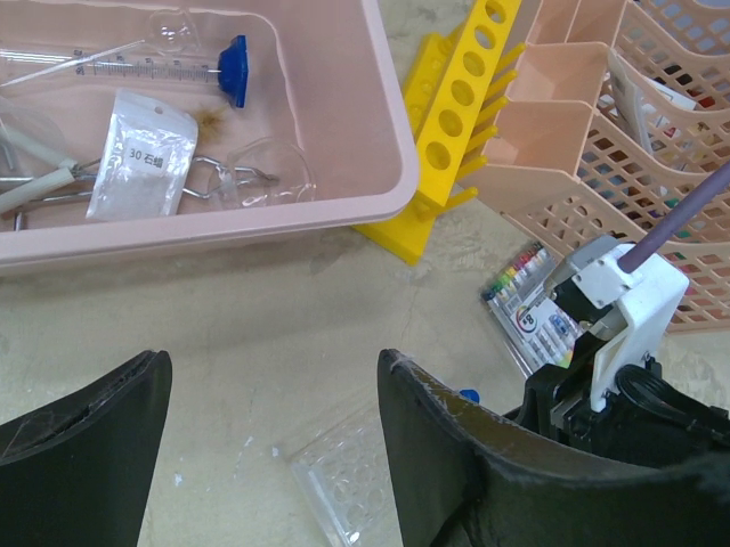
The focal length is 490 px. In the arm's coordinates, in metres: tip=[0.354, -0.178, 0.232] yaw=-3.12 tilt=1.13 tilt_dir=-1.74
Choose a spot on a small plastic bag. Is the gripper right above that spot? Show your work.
Small plastic bag: pixel (151, 139)
Spot straight below the gripper: (173, 387)
Error right in the picture ≈ -0.031 m
Error up in the picture ≈ 0.164 m
Picture right, in the arm's axes = (cos(yaw), sin(yaw)) = (cos(-3.12), sin(-3.12)) = (-1.000, -0.022)
Picture up, in the arm's axes = (-sin(yaw), cos(yaw)) = (0.022, -1.000)
Move = error right × picture right + error up × picture up = -0.031 × (-1.000, -0.022) + 0.164 × (0.022, -1.000) = (0.035, -0.163) m
Target = tip + move = (0.354, -0.178) + (0.035, -0.163) = (0.389, -0.341) m
Distance to move = √(0.035² + (-0.163)²) = 0.167 m
Lined up (within 0.02 m)? 0.167 ≥ 0.02, so no
